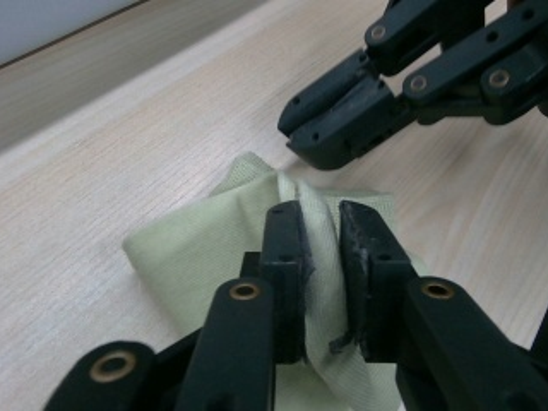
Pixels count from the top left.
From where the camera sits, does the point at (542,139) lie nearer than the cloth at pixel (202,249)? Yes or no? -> no
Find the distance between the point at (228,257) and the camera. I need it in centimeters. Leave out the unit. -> 11
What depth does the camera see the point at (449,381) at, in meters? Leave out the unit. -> 0.05
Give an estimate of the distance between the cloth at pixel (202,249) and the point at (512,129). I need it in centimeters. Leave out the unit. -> 20
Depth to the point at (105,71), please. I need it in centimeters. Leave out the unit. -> 16
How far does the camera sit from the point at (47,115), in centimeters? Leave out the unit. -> 15
